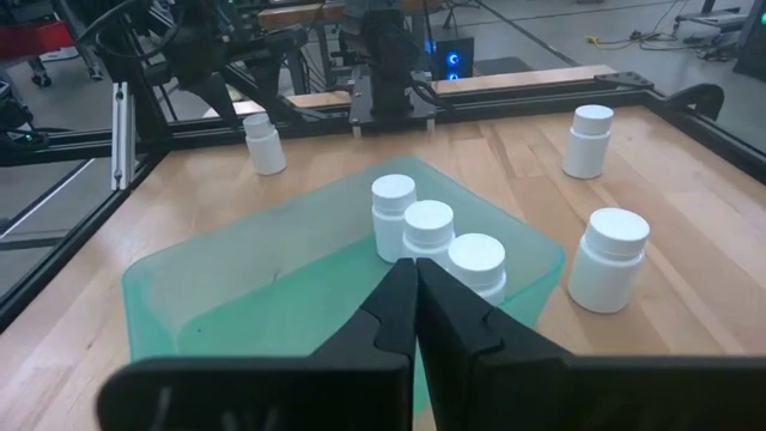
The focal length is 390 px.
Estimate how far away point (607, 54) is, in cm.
342.4
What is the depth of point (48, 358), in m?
0.30
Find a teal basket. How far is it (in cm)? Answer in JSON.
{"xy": [251, 291], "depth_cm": 33.8}
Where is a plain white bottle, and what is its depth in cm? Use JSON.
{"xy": [613, 241], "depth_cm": 25.3}
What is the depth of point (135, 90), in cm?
53.9
